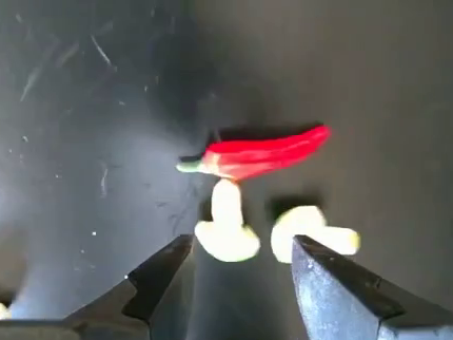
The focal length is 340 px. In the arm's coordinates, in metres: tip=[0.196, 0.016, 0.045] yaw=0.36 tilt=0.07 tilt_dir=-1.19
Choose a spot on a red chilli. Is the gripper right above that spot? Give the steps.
Red chilli: at (261, 156)
Where the gripper would land: (240, 206)
Gap right in the image ≈ 0.008 m
Gap up in the image ≈ 0.021 m
Image right, in the arm's axes = (cos(yaw), sin(yaw)) = (cos(0.36), sin(0.36)) = (0.936, 0.352)
Image up, in the arm's axes = (-sin(yaw), cos(yaw)) = (-0.352, 0.936)
Move = gap right × image right + gap up × image up = 0.008 × (0.936, 0.352) + 0.021 × (-0.352, 0.936) = (0.000, 0.022) m
Target = tip + move = (0.196, 0.016) + (0.000, 0.022) = (0.196, 0.038) m
Length of the move = √(0.000² + 0.022²) = 0.022 m
Lined up (within 0.02 m)? 0.022 ≥ 0.02, so no
